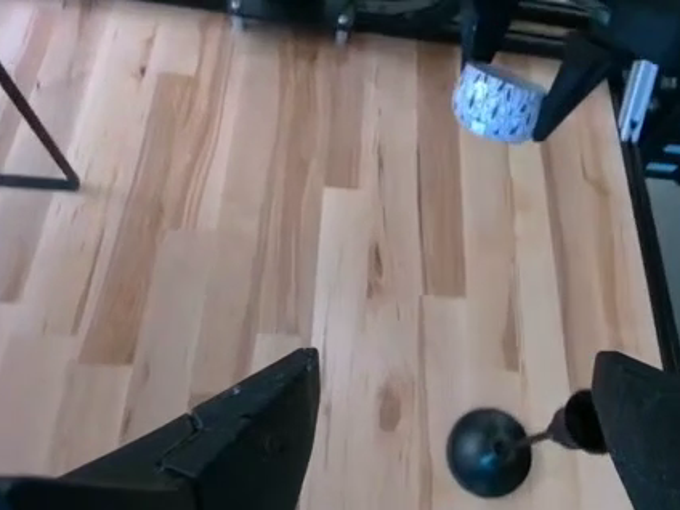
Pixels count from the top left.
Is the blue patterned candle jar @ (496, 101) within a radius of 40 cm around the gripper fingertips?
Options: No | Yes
Yes
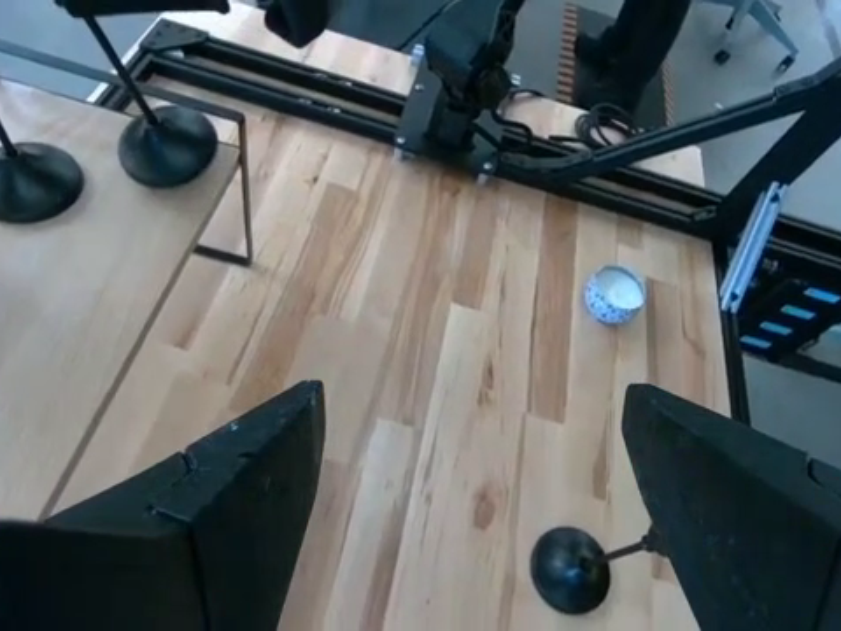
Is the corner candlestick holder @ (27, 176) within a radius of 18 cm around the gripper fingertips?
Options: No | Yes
No
